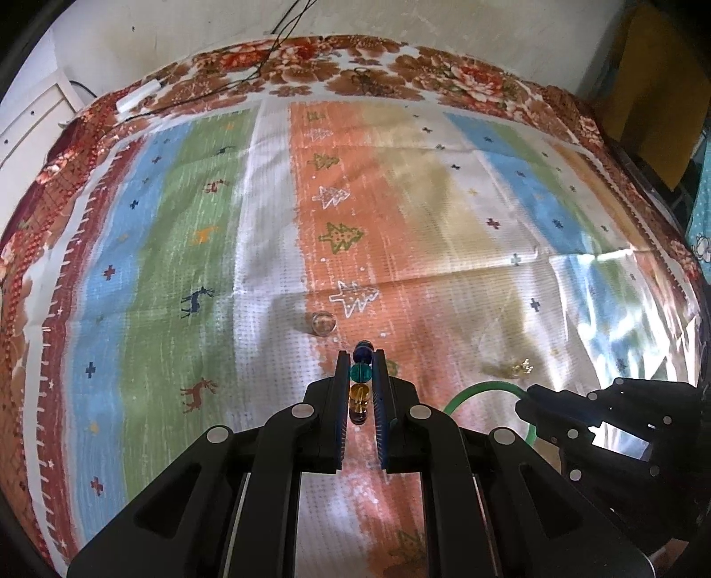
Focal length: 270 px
The actual distance between pixel (416, 204) and pixel (325, 264) is close to 0.135 m.
The depth of pixel (556, 270) is 0.279 m.
Comparing how far pixel (513, 97) and pixel (325, 264) are from the camera, the nearer is pixel (325, 264).
The straight-line distance between pixel (428, 72) and pixel (509, 416) is 0.822 m.
